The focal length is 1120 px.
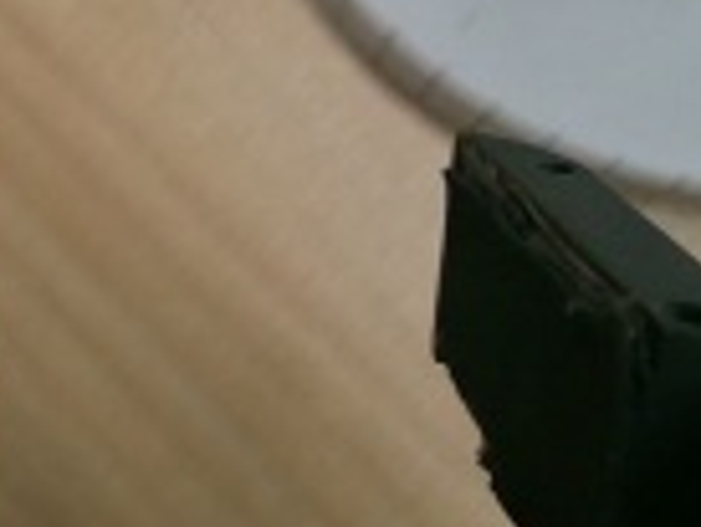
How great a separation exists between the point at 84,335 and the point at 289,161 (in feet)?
0.152

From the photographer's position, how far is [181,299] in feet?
0.625

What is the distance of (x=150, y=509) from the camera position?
18.6 cm

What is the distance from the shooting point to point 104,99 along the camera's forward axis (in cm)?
19.3

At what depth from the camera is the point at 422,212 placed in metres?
0.196

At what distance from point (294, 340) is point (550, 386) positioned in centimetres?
10.7

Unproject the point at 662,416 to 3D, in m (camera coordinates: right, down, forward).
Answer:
(0.019, 0.010, 0.078)

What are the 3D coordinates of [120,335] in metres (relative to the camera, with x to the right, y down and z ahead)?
(-0.039, 0.012, 0.189)

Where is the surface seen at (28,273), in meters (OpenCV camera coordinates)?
(-0.056, 0.002, 0.188)

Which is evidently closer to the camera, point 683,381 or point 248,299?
point 683,381

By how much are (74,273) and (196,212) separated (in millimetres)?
24

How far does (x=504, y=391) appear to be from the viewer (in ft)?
0.312

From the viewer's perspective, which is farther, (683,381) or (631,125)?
(631,125)

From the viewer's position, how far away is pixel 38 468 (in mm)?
185

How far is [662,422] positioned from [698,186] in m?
0.116

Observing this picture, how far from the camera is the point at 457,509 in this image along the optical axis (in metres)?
0.191

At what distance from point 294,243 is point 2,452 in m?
0.061

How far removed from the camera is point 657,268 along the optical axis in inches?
3.26

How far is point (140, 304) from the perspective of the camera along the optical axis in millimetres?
190
